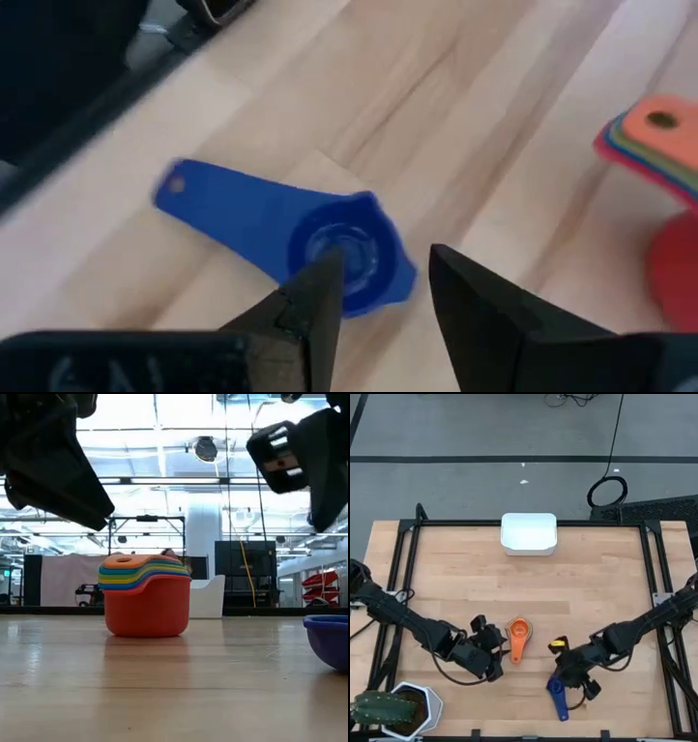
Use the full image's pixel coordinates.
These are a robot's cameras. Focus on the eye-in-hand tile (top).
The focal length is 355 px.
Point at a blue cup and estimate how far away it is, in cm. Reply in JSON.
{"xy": [283, 235], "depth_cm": 15.7}
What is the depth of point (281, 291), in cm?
7.3
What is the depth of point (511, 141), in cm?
20.4
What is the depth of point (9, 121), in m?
0.181
